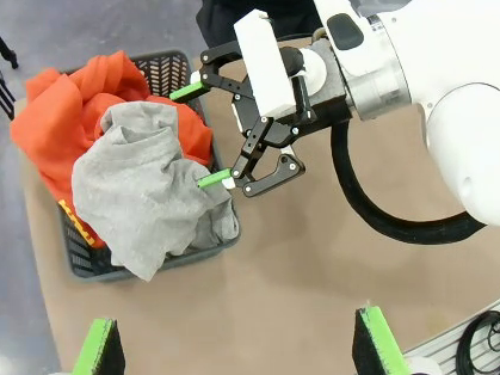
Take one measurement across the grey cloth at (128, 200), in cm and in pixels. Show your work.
Actual size ≈ 13.7 cm
Edges: (90, 225), (191, 160)
Apparent size = √((191 - 90)² + (225 - 160)²) = 120 px
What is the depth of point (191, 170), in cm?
48.6
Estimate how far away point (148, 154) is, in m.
0.462
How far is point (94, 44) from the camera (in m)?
1.753
